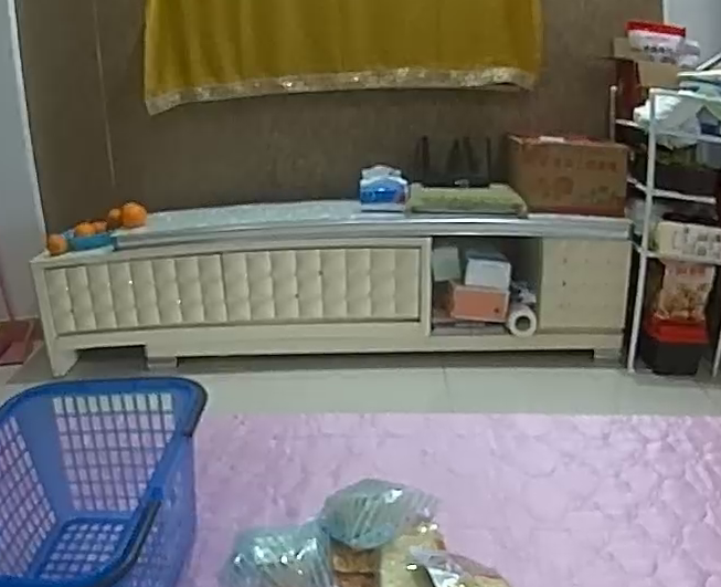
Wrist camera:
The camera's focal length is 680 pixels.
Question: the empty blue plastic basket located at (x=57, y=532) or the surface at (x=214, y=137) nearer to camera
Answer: the empty blue plastic basket located at (x=57, y=532)

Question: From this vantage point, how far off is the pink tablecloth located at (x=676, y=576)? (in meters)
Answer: 0.45 m

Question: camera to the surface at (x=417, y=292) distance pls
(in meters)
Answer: 1.78 m

